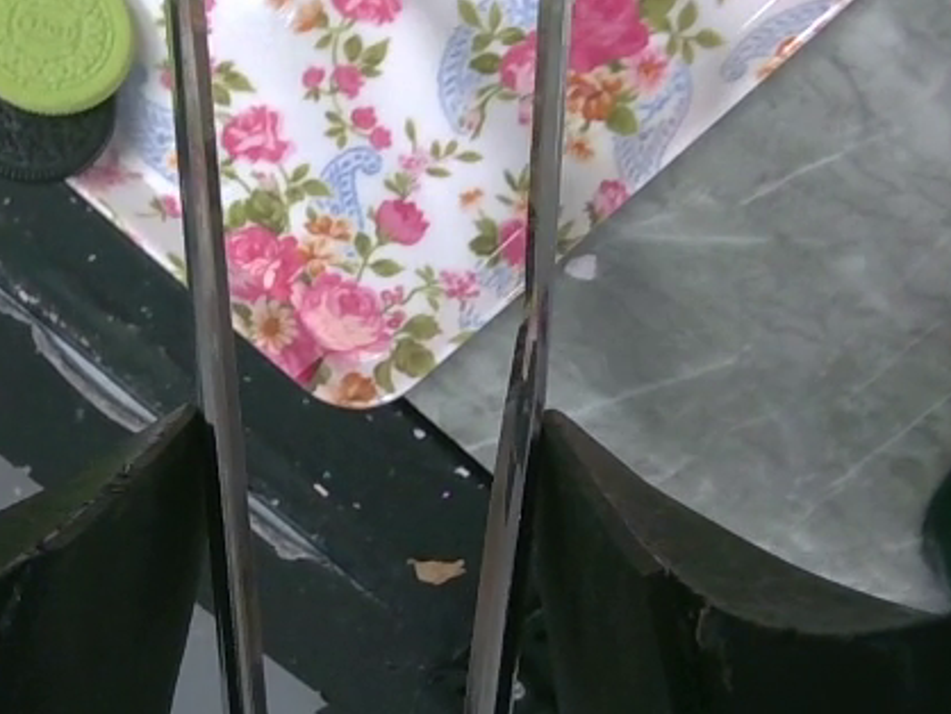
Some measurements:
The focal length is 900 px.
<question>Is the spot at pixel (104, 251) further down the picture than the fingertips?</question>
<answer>no</answer>
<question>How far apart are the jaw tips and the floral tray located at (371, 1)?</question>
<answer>144 mm</answer>
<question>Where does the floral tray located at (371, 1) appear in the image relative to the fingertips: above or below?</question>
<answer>above</answer>
